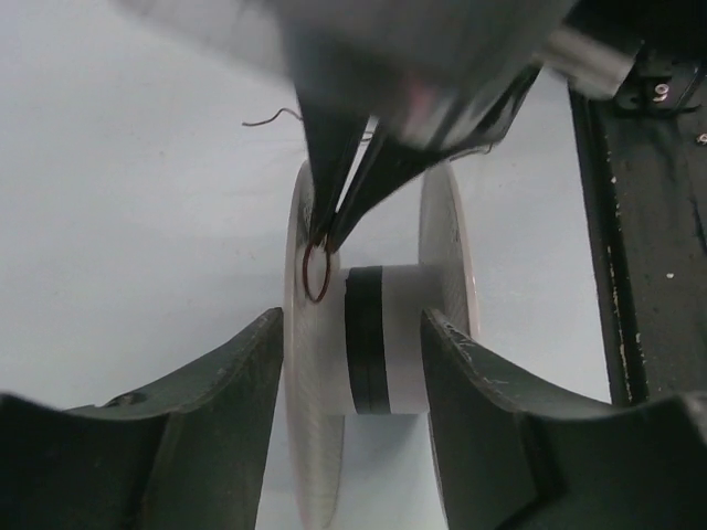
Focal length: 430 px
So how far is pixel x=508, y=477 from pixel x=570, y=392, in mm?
approx. 24 mm
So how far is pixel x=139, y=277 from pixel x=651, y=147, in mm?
approx. 465 mm
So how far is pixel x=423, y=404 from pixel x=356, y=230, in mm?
approx. 197 mm
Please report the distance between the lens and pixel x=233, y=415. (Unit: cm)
approx. 8.7 cm
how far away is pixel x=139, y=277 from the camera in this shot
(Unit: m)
approx. 0.385 m
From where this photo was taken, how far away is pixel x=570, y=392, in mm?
approx. 78 mm
